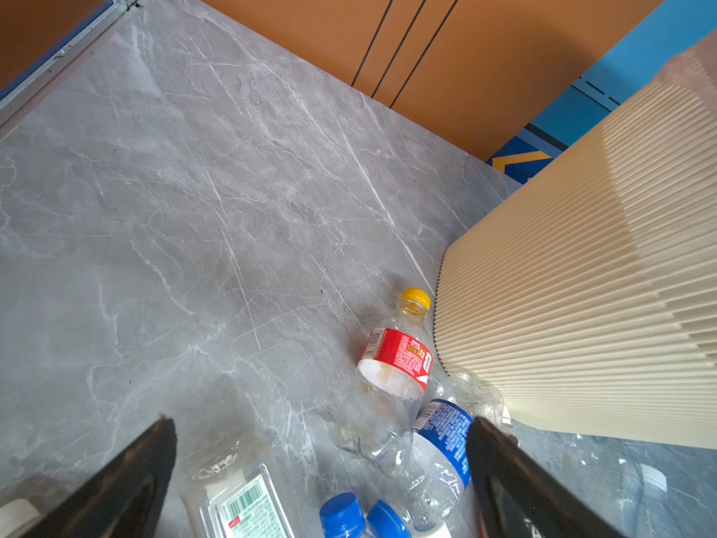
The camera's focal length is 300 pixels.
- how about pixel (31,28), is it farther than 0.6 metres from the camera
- no
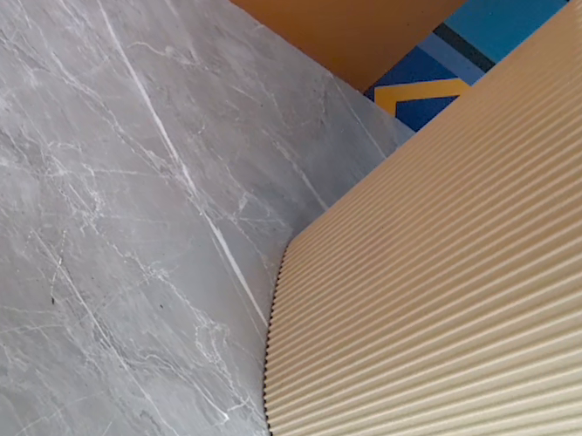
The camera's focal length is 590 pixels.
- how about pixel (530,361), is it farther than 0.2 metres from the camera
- yes
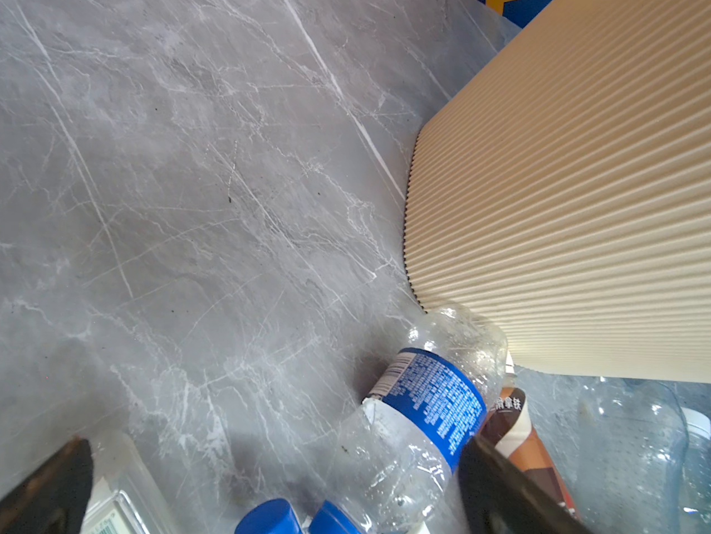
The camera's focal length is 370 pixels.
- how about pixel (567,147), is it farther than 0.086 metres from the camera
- yes
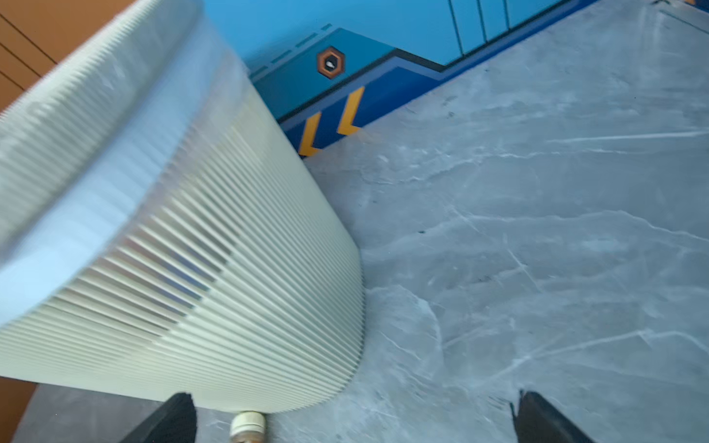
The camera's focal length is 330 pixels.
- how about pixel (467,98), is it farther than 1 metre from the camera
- no
